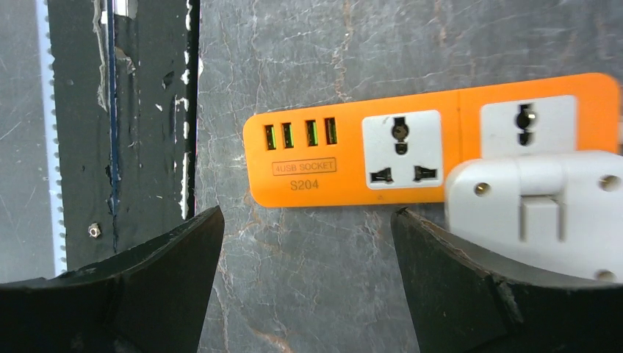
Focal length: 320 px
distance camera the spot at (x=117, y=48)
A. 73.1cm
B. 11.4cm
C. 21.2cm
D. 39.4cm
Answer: C
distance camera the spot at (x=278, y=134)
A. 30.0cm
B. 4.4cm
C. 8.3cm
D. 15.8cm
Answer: D
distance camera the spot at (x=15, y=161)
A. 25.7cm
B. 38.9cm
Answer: A
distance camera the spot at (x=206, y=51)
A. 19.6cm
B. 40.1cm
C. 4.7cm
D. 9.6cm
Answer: A
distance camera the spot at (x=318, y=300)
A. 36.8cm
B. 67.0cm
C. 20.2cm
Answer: C
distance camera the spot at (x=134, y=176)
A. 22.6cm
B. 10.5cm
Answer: A
